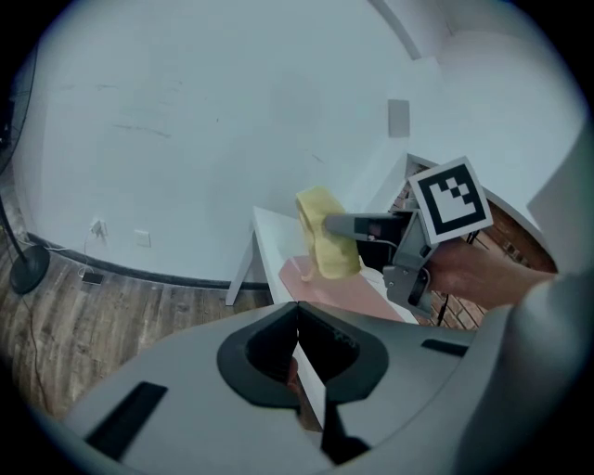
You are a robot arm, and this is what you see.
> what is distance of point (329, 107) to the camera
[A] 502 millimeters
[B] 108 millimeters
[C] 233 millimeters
[A]
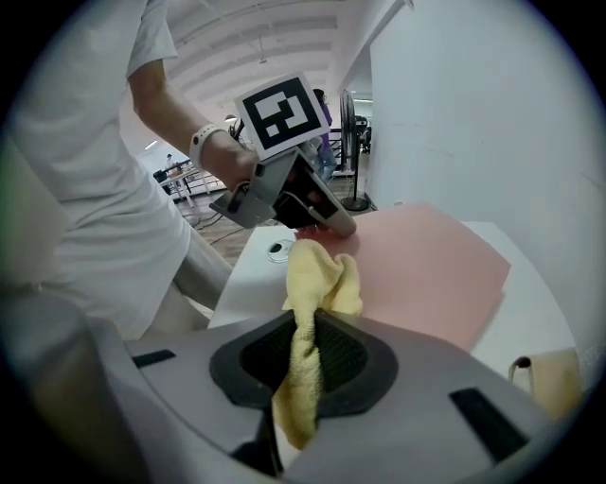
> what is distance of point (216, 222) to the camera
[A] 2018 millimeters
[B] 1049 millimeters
[A]
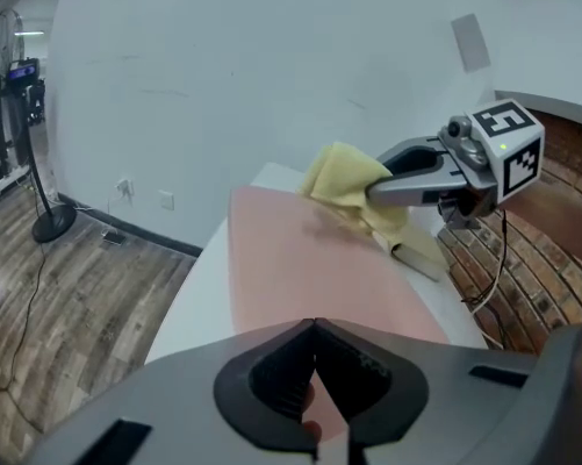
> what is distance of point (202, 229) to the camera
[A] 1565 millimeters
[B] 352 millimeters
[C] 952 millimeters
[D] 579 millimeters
[C]
